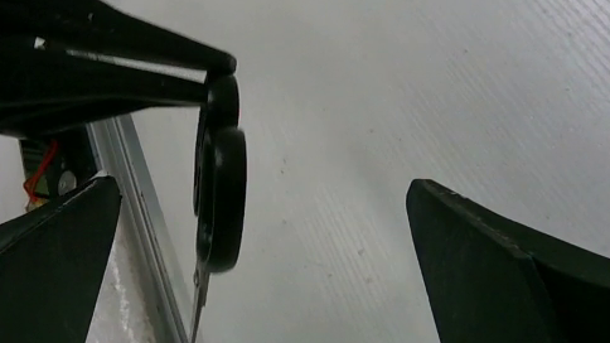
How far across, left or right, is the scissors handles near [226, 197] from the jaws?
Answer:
0.4 inches to the left.
